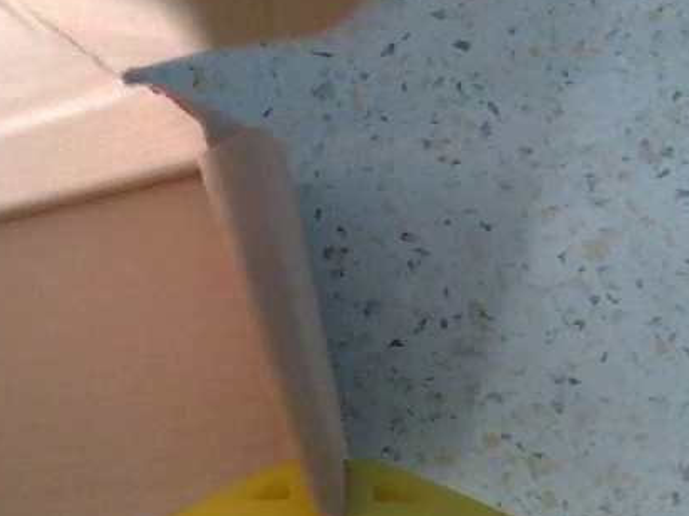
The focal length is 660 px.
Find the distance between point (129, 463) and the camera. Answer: 11 cm
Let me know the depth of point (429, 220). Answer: 13 cm
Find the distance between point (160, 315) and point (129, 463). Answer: 3 cm
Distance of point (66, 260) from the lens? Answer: 11 cm
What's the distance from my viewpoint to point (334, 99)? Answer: 13 cm
